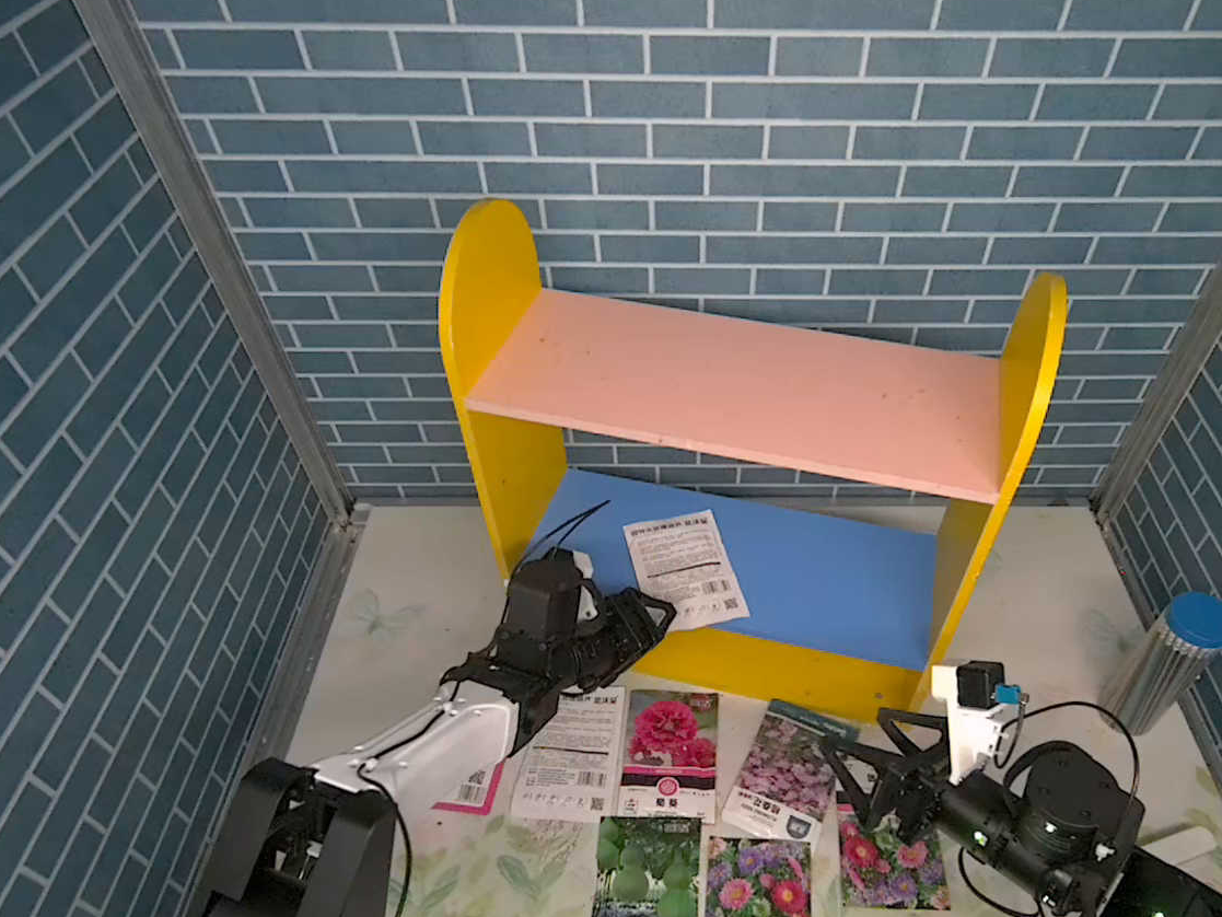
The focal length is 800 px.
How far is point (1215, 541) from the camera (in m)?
1.027
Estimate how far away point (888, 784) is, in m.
0.608
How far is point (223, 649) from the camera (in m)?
0.972
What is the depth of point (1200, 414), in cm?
106.5
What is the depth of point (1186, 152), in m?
0.880
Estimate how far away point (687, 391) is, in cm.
76.5
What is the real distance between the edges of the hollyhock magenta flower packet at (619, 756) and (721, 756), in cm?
12.1
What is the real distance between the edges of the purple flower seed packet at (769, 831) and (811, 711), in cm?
15.7
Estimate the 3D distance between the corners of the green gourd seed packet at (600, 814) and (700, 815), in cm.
11.4
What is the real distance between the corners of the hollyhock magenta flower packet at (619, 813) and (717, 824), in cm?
11.3
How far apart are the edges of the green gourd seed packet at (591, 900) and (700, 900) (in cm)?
11.6
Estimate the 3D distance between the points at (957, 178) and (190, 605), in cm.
98.2
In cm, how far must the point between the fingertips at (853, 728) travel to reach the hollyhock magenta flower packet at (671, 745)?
32.8
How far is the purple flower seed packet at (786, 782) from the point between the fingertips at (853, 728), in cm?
26.0
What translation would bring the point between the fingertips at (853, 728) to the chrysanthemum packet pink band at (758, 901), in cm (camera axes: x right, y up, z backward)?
-7.1, -21.2, -15.2
